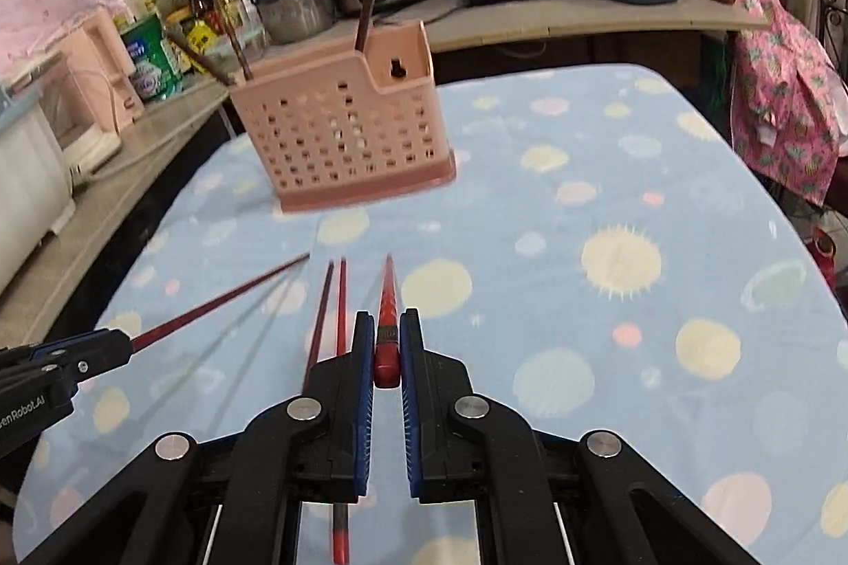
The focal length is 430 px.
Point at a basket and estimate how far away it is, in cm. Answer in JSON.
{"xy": [342, 132], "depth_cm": 38.3}
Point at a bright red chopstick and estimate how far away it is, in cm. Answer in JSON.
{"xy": [342, 551], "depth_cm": 17.6}
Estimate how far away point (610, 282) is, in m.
0.266
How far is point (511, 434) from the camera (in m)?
0.068
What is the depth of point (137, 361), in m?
0.326
